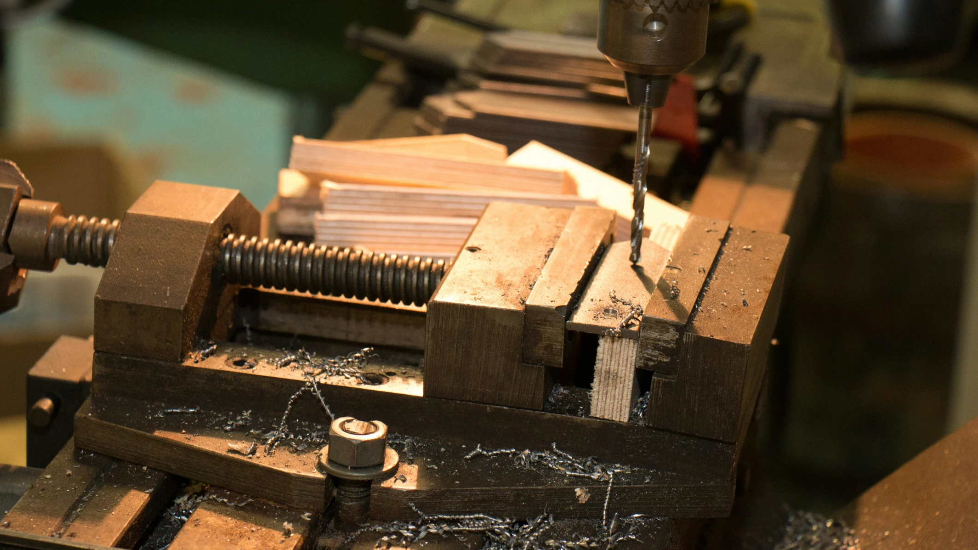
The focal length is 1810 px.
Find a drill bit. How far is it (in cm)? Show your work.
Pixel: (640, 182)
Edges: (633, 264), (645, 105)
Apparent size = √((645 - 633)² + (264 - 105)²) = 159 px
Physical size ≈ 5.4 cm
Depth = focal length × physical size / apparent size = 1810 × 5.4 / 159 = 61.5 cm
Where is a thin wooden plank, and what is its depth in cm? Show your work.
Pixel: (421, 169)
Edges: (291, 154), (574, 184)
Apparent size = √((574 - 291)² + (184 - 154)²) = 285 px
Physical size ≈ 11.4 cm
Depth = focal length × physical size / apparent size = 1810 × 11.4 / 285 = 72.4 cm
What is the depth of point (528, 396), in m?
0.588
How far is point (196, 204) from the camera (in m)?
0.642
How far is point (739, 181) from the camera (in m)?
0.810
